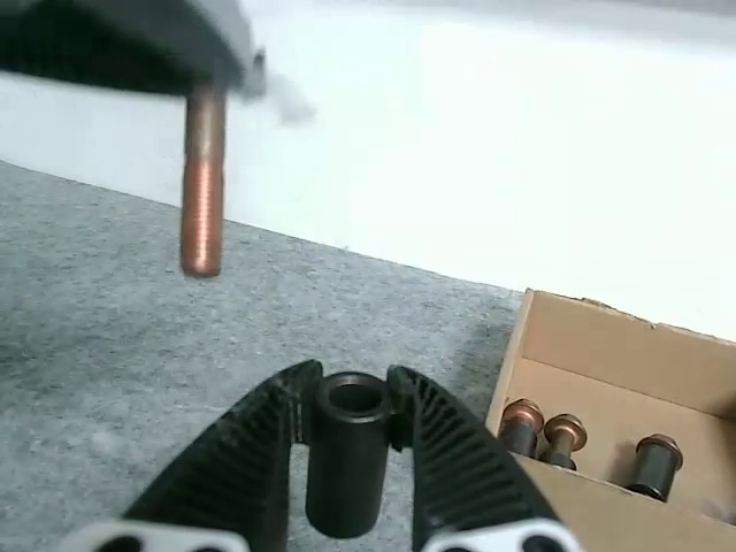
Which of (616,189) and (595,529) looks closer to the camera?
(595,529)

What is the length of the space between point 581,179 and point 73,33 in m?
0.363

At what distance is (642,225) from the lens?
0.400m

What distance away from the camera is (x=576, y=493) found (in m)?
0.177

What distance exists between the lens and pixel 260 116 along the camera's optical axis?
0.471 metres

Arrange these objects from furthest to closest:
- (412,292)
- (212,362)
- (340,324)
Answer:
(412,292) > (340,324) > (212,362)

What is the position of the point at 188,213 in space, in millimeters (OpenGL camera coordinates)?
(-45, 15, -120)

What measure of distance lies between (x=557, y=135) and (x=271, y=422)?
362 millimetres

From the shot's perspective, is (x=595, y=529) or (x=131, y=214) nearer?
(x=595, y=529)

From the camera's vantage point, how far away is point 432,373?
0.316m

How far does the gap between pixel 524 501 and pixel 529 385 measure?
242 millimetres

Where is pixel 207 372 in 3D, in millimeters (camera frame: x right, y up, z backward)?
(-96, -53, -285)

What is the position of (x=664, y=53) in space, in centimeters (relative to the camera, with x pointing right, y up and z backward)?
(19.4, 15.4, -35.8)

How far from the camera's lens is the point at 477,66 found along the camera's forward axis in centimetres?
40.0

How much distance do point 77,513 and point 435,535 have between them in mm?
179

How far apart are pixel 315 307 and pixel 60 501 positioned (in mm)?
198

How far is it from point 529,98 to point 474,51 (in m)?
0.056

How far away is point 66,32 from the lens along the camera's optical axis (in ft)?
0.391

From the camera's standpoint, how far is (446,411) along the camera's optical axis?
10.9 cm

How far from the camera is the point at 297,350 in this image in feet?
1.041

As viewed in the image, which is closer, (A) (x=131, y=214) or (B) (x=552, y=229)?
(B) (x=552, y=229)

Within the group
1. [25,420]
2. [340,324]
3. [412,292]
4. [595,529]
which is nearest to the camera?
[595,529]

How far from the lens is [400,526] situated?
0.212 m
